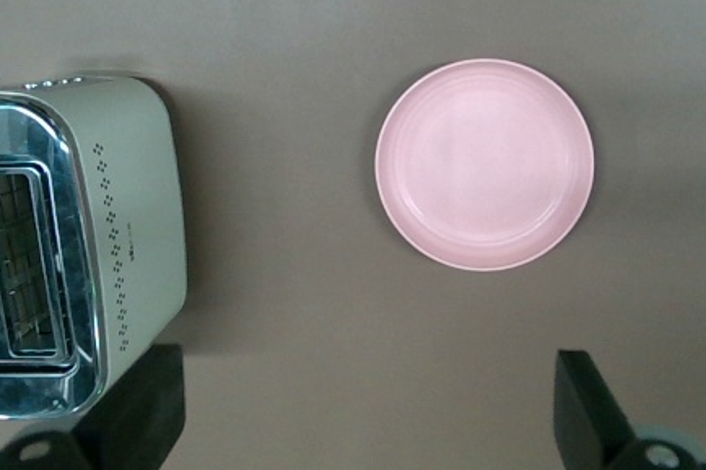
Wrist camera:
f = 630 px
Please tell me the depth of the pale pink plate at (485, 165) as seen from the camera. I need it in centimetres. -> 59.8 centimetres
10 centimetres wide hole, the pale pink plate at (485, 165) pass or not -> no
